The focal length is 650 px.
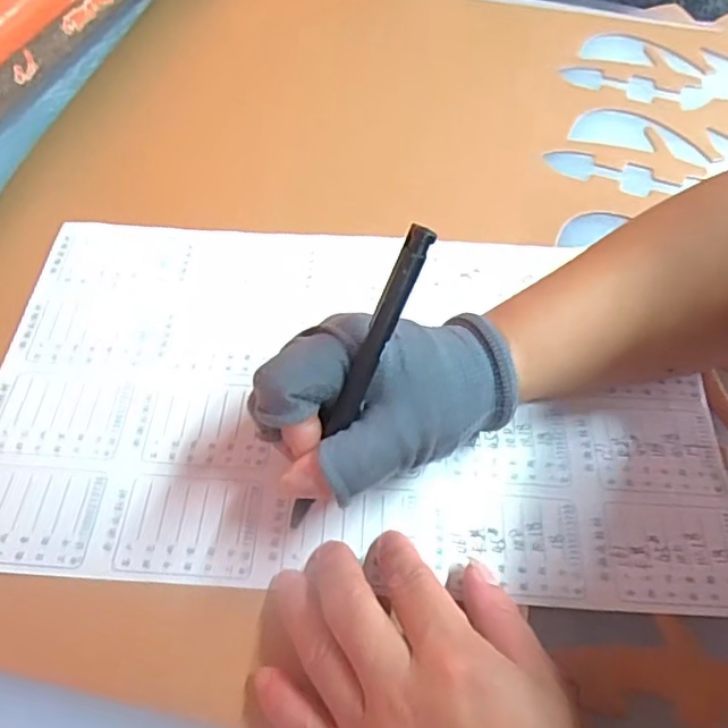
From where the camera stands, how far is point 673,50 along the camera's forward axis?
0.50m

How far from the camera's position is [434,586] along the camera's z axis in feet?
0.76

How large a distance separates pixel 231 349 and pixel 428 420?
12.6cm

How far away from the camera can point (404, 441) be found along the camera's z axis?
0.24 meters

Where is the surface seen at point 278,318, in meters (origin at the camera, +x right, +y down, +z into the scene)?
(-0.045, -0.024, 0.340)

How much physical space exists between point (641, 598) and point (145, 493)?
215 mm

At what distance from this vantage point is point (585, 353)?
28.2 cm

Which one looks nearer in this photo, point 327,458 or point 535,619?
point 327,458

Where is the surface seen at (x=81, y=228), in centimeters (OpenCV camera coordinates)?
(-16.1, -7.7, 36.9)

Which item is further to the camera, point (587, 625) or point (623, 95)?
point (623, 95)

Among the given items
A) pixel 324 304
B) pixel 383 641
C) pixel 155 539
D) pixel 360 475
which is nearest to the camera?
pixel 383 641

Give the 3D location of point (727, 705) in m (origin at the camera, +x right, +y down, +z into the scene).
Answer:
(0.139, 0.131, 0.247)

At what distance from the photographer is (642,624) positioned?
0.26 metres

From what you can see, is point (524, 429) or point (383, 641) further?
point (524, 429)

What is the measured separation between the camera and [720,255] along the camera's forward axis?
0.936 ft

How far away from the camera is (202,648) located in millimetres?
253

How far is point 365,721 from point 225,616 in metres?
0.08

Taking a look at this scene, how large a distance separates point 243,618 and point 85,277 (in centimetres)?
20.3

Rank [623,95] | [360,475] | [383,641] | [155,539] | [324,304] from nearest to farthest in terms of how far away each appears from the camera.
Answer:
1. [383,641]
2. [360,475]
3. [155,539]
4. [324,304]
5. [623,95]

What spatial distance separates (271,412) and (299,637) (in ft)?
0.27

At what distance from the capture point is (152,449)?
297 mm

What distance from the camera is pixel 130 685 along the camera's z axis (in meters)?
0.24

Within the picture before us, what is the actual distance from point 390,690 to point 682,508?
16.2 cm
